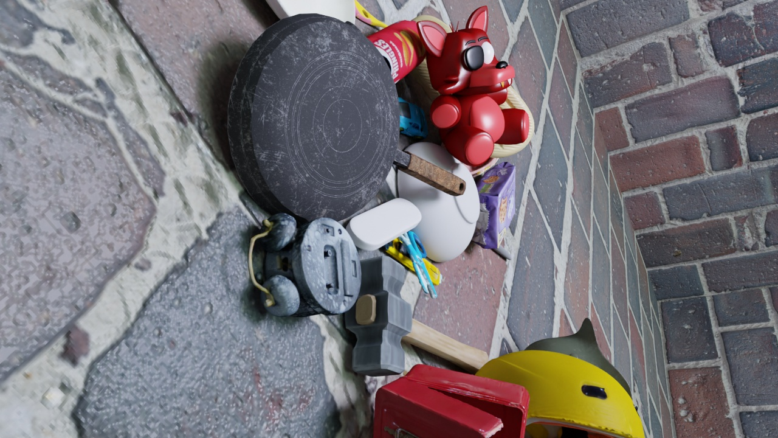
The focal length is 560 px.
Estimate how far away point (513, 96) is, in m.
0.84
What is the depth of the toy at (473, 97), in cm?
76.9
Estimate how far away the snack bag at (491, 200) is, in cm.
95.4
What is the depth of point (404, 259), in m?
0.72
